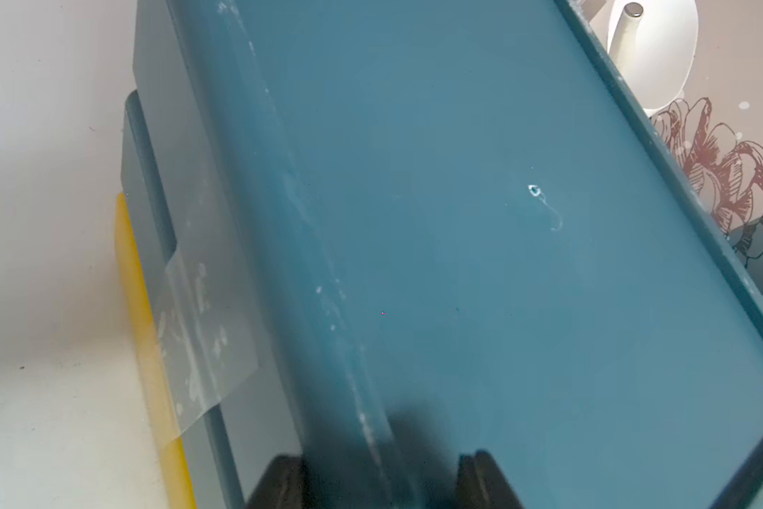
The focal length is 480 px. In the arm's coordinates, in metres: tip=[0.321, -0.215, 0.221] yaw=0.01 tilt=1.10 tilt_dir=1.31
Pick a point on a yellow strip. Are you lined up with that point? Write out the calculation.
Yellow strip: at (175, 481)
Spot straight below the gripper: (383, 471)
Error right in the image ≈ -0.015 m
Error up in the image ≈ 0.010 m, after correcting for the viewing angle (in raw pixels, the point is below the landing spot)
Image right, in the arm's axes = (cos(yaw), sin(yaw)) = (cos(0.01), sin(0.01)) = (1.000, 0.010)
Image up, in the arm's axes = (-sin(yaw), cos(yaw)) = (-0.010, 1.000)
Move = error right × image right + error up × image up = -0.015 × (1.000, 0.010) + 0.010 × (-0.010, 1.000) = (-0.015, 0.010) m
New position = tip + move = (0.321, -0.215) + (-0.015, 0.010) = (0.306, -0.205) m
Length of the move = √((-0.015)² + 0.010²) = 0.018 m
Lined up (within 0.02 m)? 0.018 < 0.02, so yes
